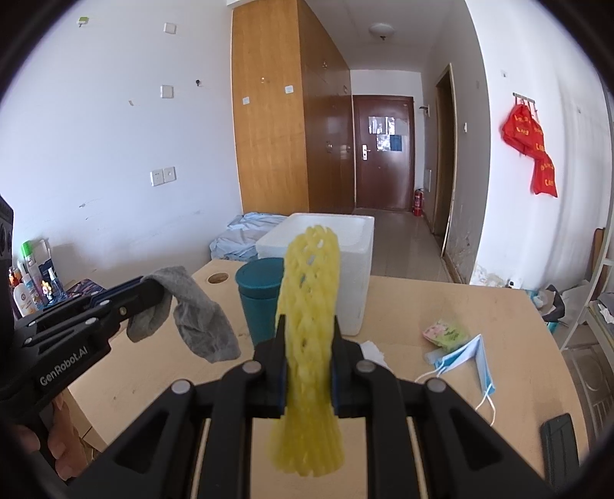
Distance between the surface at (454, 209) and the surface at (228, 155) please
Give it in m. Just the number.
2.035
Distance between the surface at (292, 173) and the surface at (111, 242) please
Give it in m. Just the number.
1.275
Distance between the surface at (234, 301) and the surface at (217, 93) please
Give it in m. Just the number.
1.611
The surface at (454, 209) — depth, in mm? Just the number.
1874
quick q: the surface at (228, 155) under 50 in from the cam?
no
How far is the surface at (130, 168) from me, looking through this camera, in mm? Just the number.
865
